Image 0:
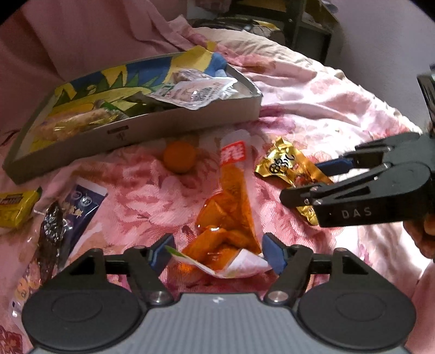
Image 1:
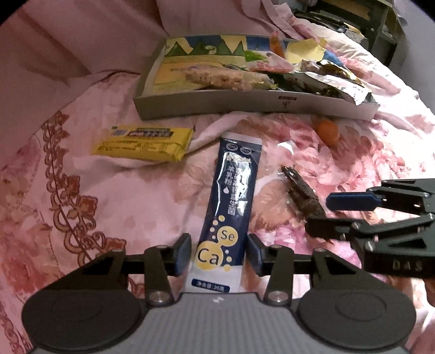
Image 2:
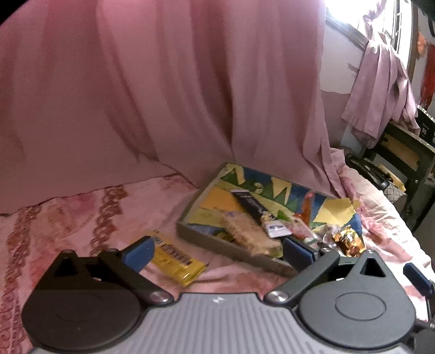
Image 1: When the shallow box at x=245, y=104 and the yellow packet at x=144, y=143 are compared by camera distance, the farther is the shallow box.
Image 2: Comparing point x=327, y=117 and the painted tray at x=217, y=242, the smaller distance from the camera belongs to the painted tray at x=217, y=242.
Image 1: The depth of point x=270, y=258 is 4 inches.
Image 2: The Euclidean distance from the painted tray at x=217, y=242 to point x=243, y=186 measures 8 inches.
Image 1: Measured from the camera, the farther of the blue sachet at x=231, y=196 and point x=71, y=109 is point x=71, y=109.
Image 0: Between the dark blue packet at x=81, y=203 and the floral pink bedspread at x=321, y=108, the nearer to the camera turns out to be the dark blue packet.
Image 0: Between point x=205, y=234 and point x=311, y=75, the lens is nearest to point x=205, y=234.
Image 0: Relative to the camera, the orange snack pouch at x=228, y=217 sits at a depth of 6 inches.
